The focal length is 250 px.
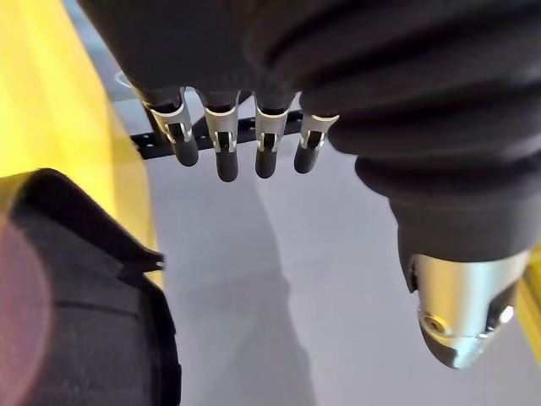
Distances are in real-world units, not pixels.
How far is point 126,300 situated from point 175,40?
18.1cm

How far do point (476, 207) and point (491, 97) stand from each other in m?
0.04

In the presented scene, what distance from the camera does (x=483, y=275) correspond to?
121 millimetres

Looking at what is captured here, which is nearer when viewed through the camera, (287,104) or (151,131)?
(287,104)

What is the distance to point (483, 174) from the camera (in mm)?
81

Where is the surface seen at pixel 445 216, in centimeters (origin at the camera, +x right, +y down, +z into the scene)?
(7.0, 0.2, 10.6)

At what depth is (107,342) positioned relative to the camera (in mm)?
150

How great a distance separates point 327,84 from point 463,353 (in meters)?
0.18

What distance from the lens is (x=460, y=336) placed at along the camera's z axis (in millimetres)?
151

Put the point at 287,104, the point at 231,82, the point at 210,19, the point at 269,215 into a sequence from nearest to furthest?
the point at 210,19
the point at 231,82
the point at 287,104
the point at 269,215

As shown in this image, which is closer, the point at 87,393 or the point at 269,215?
the point at 87,393

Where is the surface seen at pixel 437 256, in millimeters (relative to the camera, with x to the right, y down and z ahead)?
(78, 22, 125)

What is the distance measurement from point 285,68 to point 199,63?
0.084ft

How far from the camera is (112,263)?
181mm

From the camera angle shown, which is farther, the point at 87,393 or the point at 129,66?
the point at 87,393

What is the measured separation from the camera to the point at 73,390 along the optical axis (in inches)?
4.84

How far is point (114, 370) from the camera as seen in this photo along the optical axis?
0.489 ft

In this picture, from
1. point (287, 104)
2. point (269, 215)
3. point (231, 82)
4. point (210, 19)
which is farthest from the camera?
point (269, 215)

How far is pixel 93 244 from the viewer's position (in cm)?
16.8

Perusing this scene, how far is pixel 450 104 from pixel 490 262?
8.6 centimetres

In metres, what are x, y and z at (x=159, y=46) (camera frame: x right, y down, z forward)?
(-0.031, -0.044, 0.067)

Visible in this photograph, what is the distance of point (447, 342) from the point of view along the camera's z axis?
0.16 meters

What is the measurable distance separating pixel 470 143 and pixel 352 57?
0.04m
